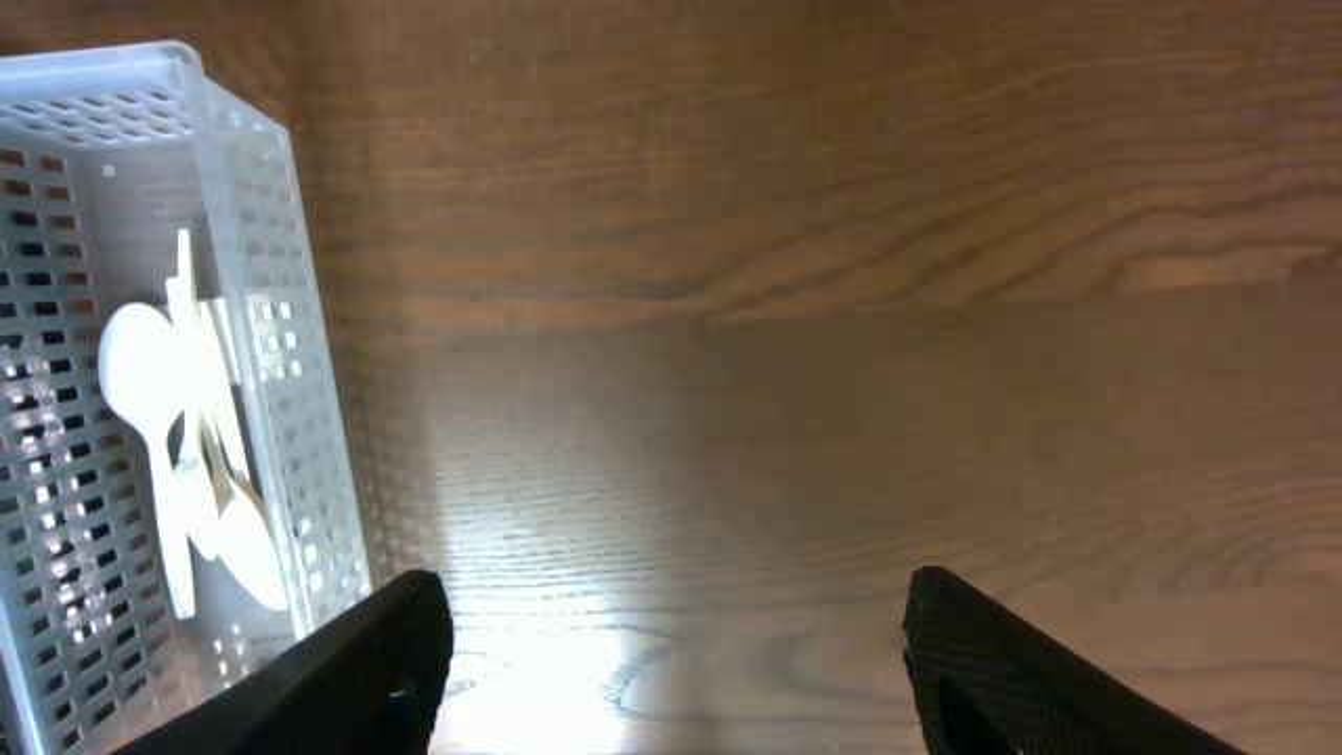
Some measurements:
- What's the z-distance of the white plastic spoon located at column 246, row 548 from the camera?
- It's 35.2 cm away.
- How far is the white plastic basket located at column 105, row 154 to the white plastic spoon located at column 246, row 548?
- ~20.9 cm
